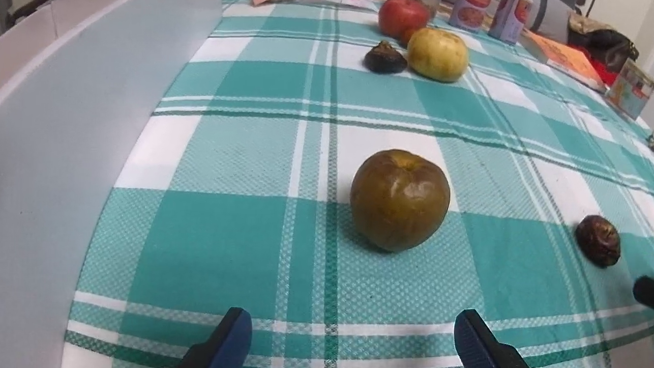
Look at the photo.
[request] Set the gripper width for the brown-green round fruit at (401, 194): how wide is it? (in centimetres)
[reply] 4.5
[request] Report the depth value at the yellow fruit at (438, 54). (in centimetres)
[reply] 26.5
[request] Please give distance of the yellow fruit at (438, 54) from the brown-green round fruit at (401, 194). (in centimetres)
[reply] 21.6
